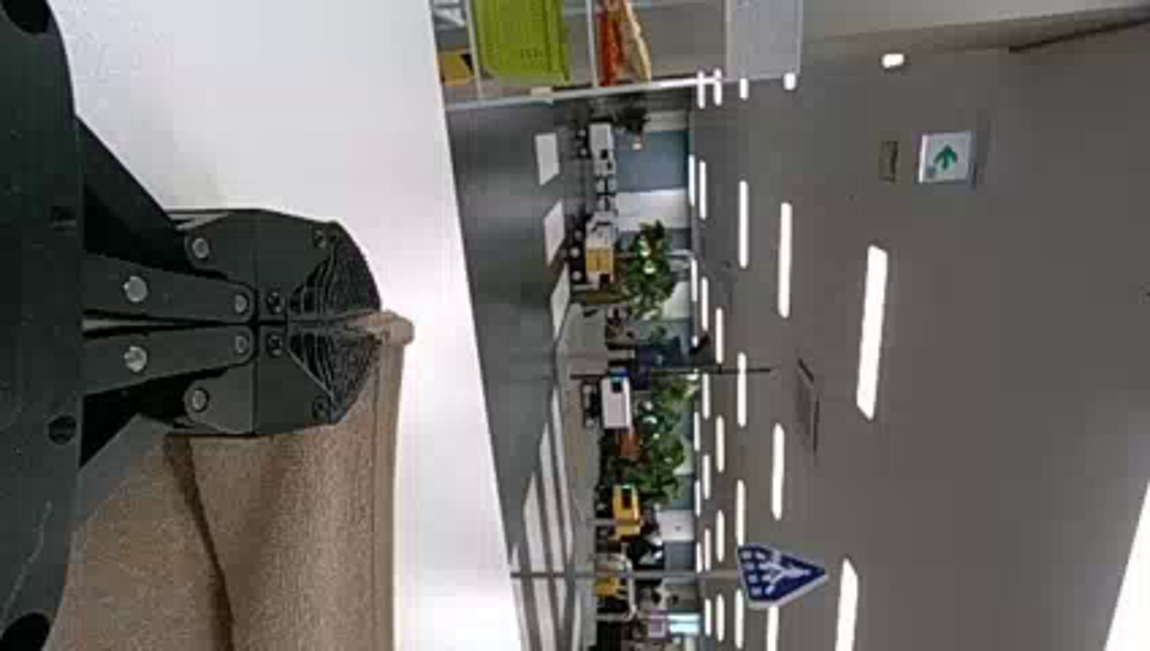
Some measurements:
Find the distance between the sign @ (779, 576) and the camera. 3.40 meters
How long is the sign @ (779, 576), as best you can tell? 0.48 meters
